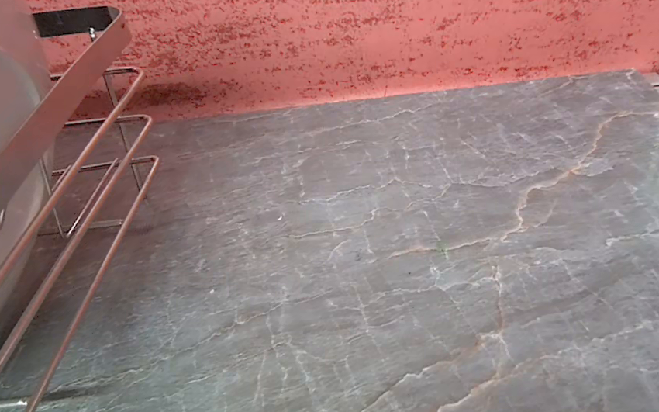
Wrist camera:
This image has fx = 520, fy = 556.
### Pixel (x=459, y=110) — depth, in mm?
406

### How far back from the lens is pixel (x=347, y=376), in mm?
244

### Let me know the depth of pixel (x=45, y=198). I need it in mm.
291

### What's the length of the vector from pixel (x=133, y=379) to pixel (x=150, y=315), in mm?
38

